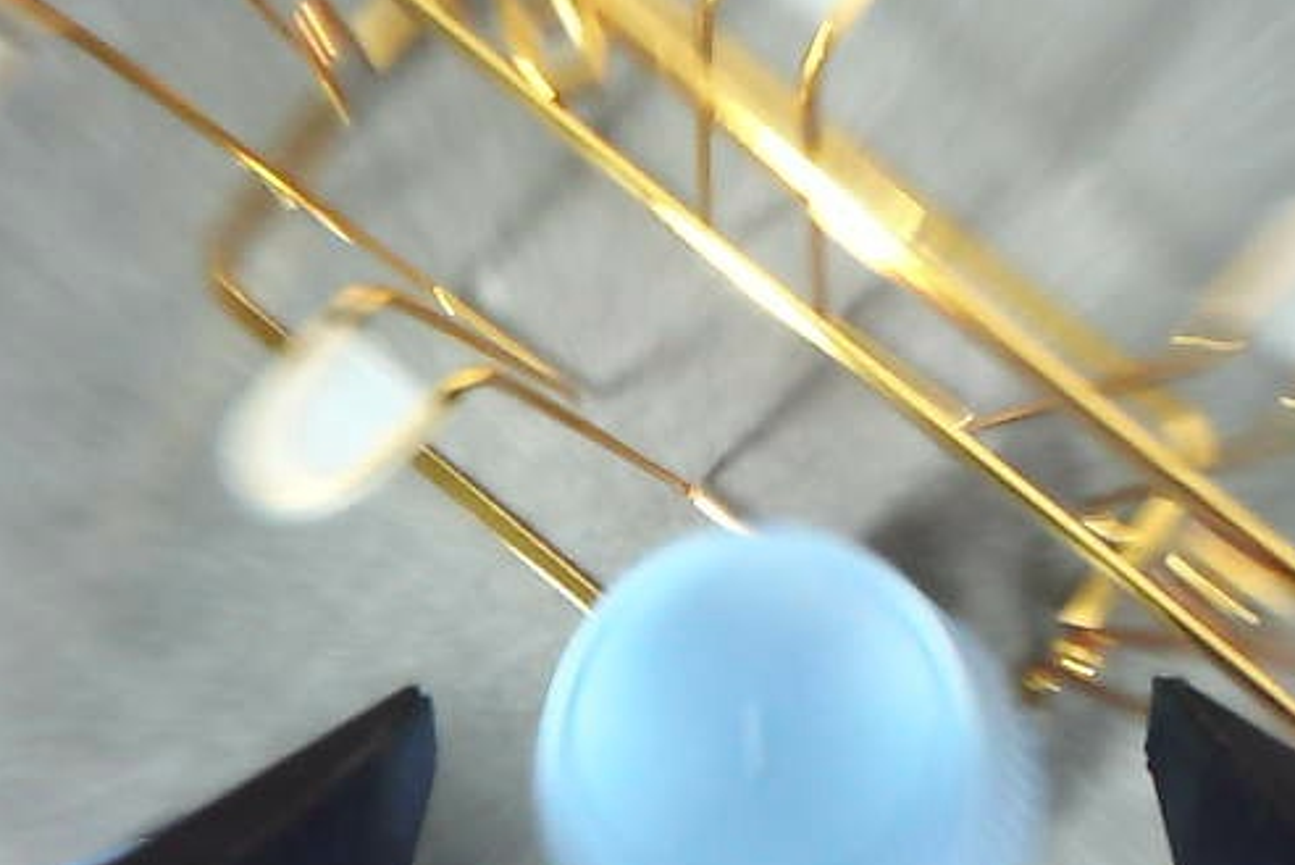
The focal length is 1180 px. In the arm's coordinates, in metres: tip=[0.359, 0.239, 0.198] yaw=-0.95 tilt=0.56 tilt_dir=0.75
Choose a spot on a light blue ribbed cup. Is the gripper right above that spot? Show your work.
Light blue ribbed cup: at (789, 782)
Spot straight below the gripper: (811, 713)
Offset right in the picture ≈ -0.002 m
Offset up in the picture ≈ -0.008 m
Picture right, in the arm's axes = (cos(yaw), sin(yaw)) = (cos(-0.95), sin(-0.95)) = (0.582, -0.813)
Picture up, in the arm's axes = (-sin(yaw), cos(yaw)) = (0.813, 0.582)
Move = offset right × picture right + offset up × picture up = -0.002 × (0.582, -0.813) + (-0.008) × (0.813, 0.582) = (-0.008, -0.003) m
New position = tip + move = (0.359, 0.239) + (-0.008, -0.003) = (0.351, 0.236) m
Length of the move = √((-0.008)² + (-0.003)²) = 0.009 m
Lined up (within 0.02 m)? 0.009 < 0.02, so yes
